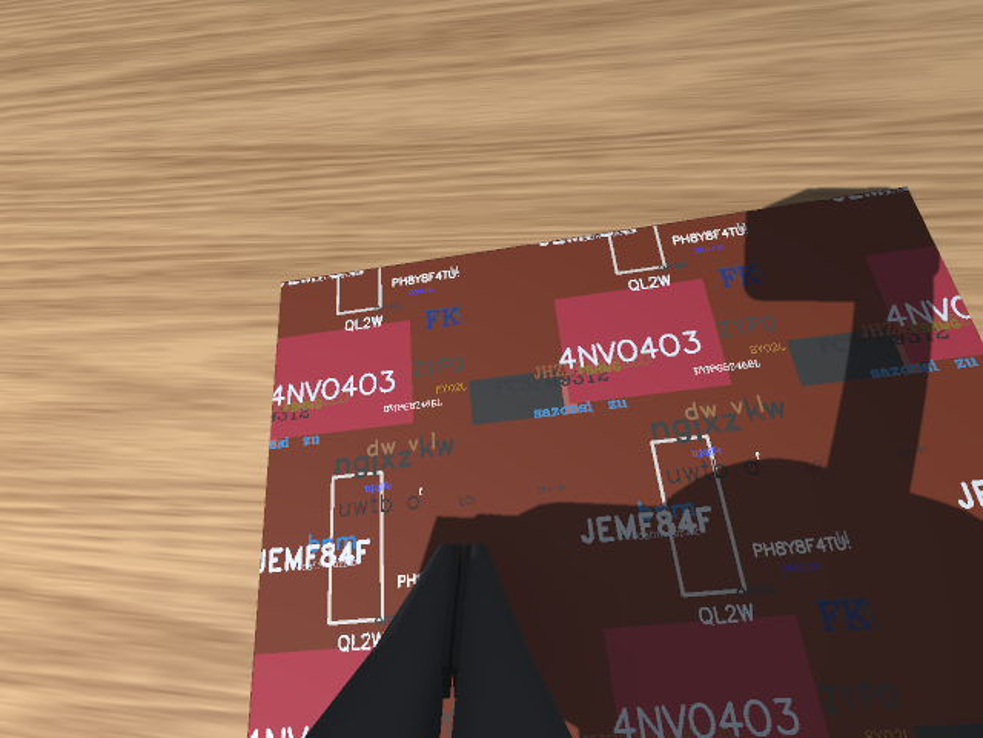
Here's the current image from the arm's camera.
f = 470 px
What vertical jog, in the tool frame, puts the fingertips in line with the spot at pixel (582, 222)? Up: 0.067 m.
Left or right: which way must the jaws travel to line up with the box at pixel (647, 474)? Right.
Please report the distance between the fingertips and the spot at pixel (17, 57). Approximately 0.401 m.
Lateral offset direction of the spot at pixel (903, 212) relative to the TCP: left or right? Right.
Along the gripper frame's vertical axis, how far is the box from where the gripper points? Up: 0.012 m.
Estimate the vertical offset, in the end effector's frame, from the end-effector axis to the spot at pixel (903, 212). Up: 0.071 m.
